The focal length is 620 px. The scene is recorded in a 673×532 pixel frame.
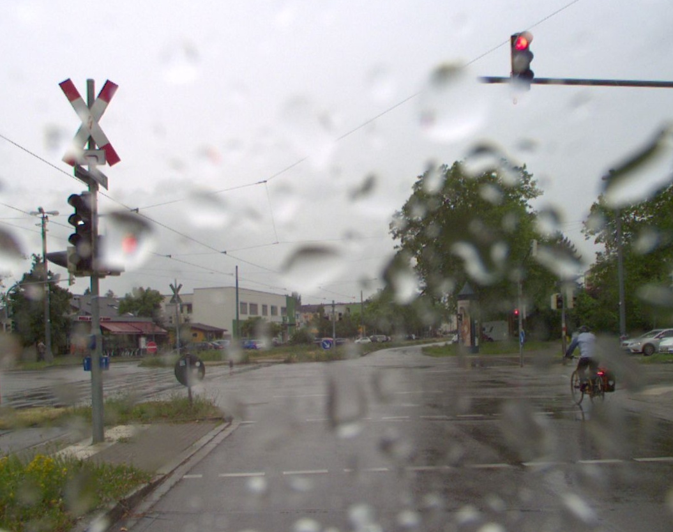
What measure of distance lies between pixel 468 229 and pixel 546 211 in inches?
1079

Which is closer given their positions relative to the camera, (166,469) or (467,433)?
(166,469)

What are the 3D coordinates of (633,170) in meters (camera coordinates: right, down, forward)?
(4.81, -1.50, 10.61)

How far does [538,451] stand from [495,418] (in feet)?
9.30

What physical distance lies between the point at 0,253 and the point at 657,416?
168ft

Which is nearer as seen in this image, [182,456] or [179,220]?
[182,456]

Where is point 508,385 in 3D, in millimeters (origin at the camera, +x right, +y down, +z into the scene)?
(4694, 3285, 17099)

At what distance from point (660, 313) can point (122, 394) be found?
50.6 metres

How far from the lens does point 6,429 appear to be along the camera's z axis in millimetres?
10122

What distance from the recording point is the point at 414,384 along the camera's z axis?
698 inches

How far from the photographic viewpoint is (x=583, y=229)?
42.7 meters

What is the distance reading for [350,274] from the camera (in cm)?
3619

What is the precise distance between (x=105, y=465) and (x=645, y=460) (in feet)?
19.9

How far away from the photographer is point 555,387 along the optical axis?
1601 cm

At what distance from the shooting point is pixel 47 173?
13.5ft

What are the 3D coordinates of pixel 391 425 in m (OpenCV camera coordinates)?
(0.89, 2.61, 10.11)

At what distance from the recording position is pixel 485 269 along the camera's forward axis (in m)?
54.0

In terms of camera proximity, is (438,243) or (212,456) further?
(438,243)

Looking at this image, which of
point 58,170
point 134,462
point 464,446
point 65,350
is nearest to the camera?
point 58,170

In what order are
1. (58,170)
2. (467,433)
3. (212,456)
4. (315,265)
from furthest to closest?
(315,265)
(467,433)
(212,456)
(58,170)

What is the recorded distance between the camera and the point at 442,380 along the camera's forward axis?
19.0 m

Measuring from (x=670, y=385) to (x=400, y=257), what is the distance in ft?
132

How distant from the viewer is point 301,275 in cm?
3607
